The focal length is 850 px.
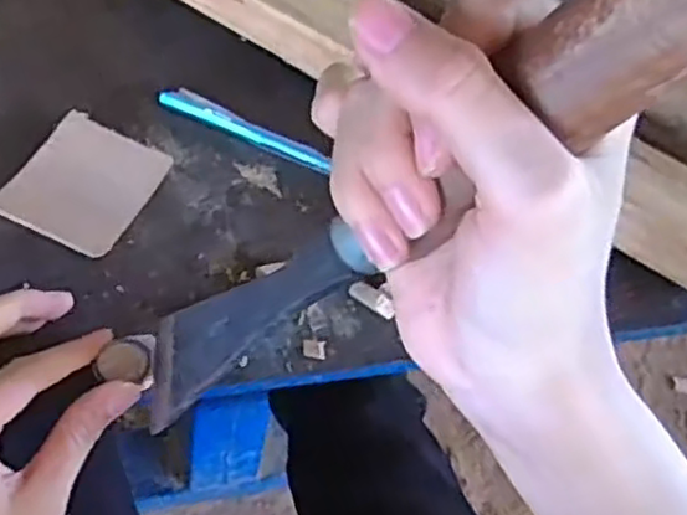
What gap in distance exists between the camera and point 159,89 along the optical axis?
45.6 centimetres

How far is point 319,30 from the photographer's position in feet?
1.482

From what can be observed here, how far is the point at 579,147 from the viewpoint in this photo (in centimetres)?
20.2

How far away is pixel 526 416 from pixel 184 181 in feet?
0.800

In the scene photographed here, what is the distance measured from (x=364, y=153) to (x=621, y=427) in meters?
0.102

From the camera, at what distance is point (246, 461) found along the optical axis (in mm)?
992

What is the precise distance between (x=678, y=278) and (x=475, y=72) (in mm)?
276

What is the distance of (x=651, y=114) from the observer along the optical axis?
0.476 m

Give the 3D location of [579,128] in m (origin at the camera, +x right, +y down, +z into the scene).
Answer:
(0.051, -0.028, 0.198)

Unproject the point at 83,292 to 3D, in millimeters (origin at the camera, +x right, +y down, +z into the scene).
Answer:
(-118, 16, 374)

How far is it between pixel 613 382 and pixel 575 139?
73mm

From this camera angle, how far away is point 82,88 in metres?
0.451

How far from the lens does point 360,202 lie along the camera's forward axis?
0.741ft

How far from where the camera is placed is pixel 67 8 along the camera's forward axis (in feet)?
1.610

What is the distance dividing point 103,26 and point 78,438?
0.260 m

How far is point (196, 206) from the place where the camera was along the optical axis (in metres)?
0.417

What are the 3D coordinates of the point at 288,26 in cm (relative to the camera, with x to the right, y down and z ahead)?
(-3.0, -12.0, 45.0)

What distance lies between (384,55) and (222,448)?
2.659 feet
